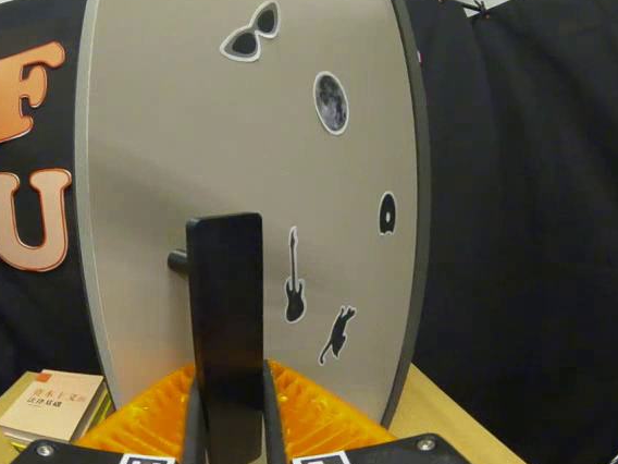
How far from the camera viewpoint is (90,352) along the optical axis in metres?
0.694

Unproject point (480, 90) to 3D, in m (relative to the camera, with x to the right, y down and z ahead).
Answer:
(0.565, -0.486, 0.953)

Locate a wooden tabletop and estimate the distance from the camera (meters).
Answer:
(469, 441), 0.512 meters

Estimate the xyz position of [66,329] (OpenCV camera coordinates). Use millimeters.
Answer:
(-557, 279, 675)

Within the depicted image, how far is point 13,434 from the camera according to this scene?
330mm

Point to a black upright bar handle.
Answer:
(225, 321)

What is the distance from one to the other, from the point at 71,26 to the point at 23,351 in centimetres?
98.6

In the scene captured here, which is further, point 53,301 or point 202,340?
point 53,301

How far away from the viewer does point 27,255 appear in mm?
632

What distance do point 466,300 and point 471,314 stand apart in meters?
0.065

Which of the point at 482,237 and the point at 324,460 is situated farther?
the point at 482,237

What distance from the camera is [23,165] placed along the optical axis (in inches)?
23.91

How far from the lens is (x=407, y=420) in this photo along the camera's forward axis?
2.002 ft

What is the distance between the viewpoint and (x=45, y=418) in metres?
0.399

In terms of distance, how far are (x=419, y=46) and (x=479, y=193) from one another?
0.523m

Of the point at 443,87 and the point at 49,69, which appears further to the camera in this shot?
the point at 443,87

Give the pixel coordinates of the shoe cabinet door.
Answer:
(207, 114)

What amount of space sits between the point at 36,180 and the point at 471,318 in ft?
4.162

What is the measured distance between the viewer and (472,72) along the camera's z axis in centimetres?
94.5

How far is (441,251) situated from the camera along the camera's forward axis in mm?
964

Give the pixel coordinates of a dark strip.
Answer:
(422,191)
